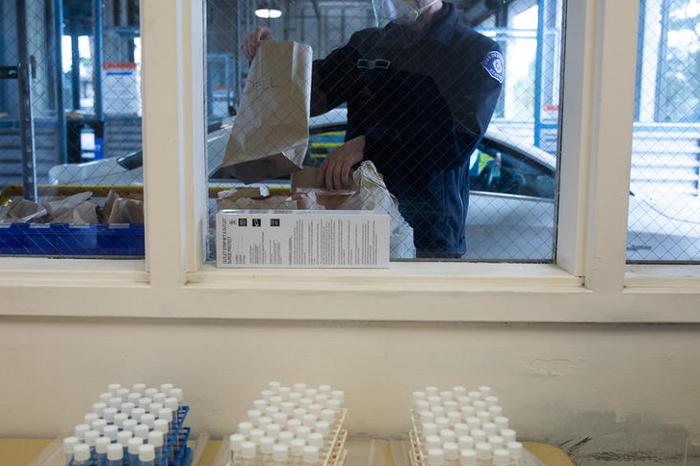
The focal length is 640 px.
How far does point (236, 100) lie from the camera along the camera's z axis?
1.43 m

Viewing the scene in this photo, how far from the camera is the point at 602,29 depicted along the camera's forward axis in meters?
1.13

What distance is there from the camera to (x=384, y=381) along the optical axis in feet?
4.02

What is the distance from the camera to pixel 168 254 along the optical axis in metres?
1.18

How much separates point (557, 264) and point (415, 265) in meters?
0.29

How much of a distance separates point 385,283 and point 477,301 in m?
0.17

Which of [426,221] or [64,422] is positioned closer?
[64,422]

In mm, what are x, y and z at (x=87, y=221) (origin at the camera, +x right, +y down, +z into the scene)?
(-624, -27, 1497)

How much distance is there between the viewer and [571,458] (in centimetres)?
127

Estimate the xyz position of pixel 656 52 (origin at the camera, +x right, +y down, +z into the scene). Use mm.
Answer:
(717, -423, 1500)

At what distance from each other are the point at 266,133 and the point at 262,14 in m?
0.29

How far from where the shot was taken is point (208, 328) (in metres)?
1.21

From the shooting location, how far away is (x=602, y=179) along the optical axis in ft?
3.82

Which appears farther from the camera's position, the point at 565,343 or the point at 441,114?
the point at 441,114

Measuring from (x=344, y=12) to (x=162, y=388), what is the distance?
913mm

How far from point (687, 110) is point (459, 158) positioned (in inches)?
22.7

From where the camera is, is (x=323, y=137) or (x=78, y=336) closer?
(x=78, y=336)

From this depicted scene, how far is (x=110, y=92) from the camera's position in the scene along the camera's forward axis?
11.8 ft

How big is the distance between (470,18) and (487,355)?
30.0 inches

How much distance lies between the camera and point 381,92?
150 cm

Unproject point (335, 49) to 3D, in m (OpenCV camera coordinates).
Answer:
(-0.03, -0.42, 1.46)
